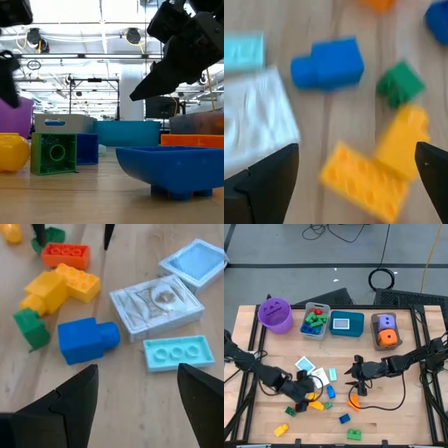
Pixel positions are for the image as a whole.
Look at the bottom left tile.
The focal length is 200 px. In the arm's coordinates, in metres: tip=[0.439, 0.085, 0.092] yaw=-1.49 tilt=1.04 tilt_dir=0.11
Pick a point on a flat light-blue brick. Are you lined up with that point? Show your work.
Flat light-blue brick: at (176, 353)
Where the gripper would land if it went straight down: (136, 420)
Gap right in the picture ≈ 0.044 m
Gap up in the picture ≈ 0.060 m
Picture right, in the arm's axes = (cos(yaw), sin(yaw)) = (cos(-1.49), sin(-1.49)) = (0.081, -0.997)
Picture up, in the arm's axes = (-sin(yaw), cos(yaw)) = (0.997, 0.081)
Move = gap right * picture right + gap up * picture up = 0.044 * (0.081, -0.997) + 0.060 * (0.997, 0.081) = (0.063, -0.039) m
Goal = tip + move = (0.439, 0.085) + (0.063, -0.039) = (0.502, 0.046) m
Length of the move = sqrt(0.063^2 + (-0.039)^2) = 0.074 m
Lined up (within 0.02 m)? 0.074 >= 0.02, so no
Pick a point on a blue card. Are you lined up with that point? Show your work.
Blue card: at (198, 261)
Where the gripper would land if it went straight down: (136, 420)
Gap right in the picture ≈ 0.095 m
Gap up in the picture ≈ 0.195 m
Picture right, in the arm's axes = (cos(yaw), sin(yaw)) = (cos(-1.49), sin(-1.49)) = (0.081, -0.997)
Picture up, in the arm's axes = (-sin(yaw), cos(yaw)) = (0.997, 0.081)
Move = gap right * picture right + gap up * picture up = 0.095 * (0.081, -0.997) + 0.195 * (0.997, 0.081) = (0.202, -0.079) m
Goal = tip + move = (0.439, 0.085) + (0.202, -0.079) = (0.641, 0.006) m
Length of the move = sqrt(0.202^2 + (-0.079)^2) = 0.217 m
Lined up (within 0.02 m)? 0.217 >= 0.02, so no
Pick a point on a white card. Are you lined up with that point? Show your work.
White card: at (157, 302)
Where the gripper would land if it went straight down: (136, 420)
Gap right in the picture ≈ 0.031 m
Gap up in the picture ≈ 0.120 m
Picture right, in the arm's axes = (cos(yaw), sin(yaw)) = (cos(-1.49), sin(-1.49)) = (0.081, -0.997)
Picture up, in the arm's axes = (-sin(yaw), cos(yaw)) = (0.997, 0.081)
Move = gap right * picture right + gap up * picture up = 0.031 * (0.081, -0.997) + 0.120 * (0.997, 0.081) = (0.122, -0.021) m
Goal = tip + move = (0.439, 0.085) + (0.122, -0.021) = (0.561, 0.064) m
Length of the move = sqrt(0.122^2 + (-0.021)^2) = 0.124 m
Lined up (within 0.02 m)? 0.124 >= 0.02, so no
